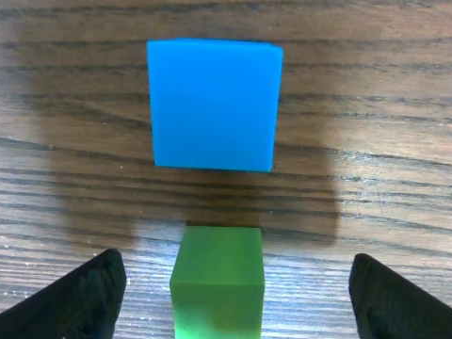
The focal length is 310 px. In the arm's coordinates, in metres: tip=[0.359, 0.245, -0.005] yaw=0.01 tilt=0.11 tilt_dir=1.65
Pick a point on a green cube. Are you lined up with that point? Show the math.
Green cube: at (217, 281)
Going straight down, the gripper lands at: (235, 267)
Error right in the image ≈ -0.005 m
Error up in the image ≈ 0.007 m, after correcting for the viewing angle (in raw pixels, the point is below the landing spot)
Image right, in the arm's axes = (cos(yaw), sin(yaw)) = (cos(0.01), sin(0.01)) = (1.000, 0.010)
Image up, in the arm's axes = (-sin(yaw), cos(yaw)) = (-0.010, 1.000)
Move = error right * image right + error up * image up = -0.005 * (1.000, 0.010) + 0.007 * (-0.010, 1.000) = (-0.005, 0.007) m
Goal = tip + move = (0.359, 0.245) + (-0.005, 0.007) = (0.354, 0.252) m
Length of the move = sqrt((-0.005)^2 + 0.007^2) = 0.009 m
Lined up (within 0.02 m)? 0.009 < 0.02, so yes
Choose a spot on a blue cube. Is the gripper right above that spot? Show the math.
Blue cube: at (214, 104)
Going straight down, the gripper lands at: (235, 267)
Error right in the image ≈ -0.004 m
Error up in the image ≈ 0.055 m
Image right, in the arm's axes = (cos(yaw), sin(yaw)) = (cos(0.01), sin(0.01)) = (1.000, 0.010)
Image up, in the arm's axes = (-sin(yaw), cos(yaw)) = (-0.010, 1.000)
Move = error right * image right + error up * image up = -0.004 * (1.000, 0.010) + 0.055 * (-0.010, 1.000) = (-0.005, 0.055) m
Goal = tip + move = (0.359, 0.245) + (-0.005, 0.055) = (0.354, 0.300) m
Length of the move = sqrt((-0.005)^2 + 0.055^2) = 0.055 m
Lined up (within 0.02 m)? 0.055 >= 0.02, so no
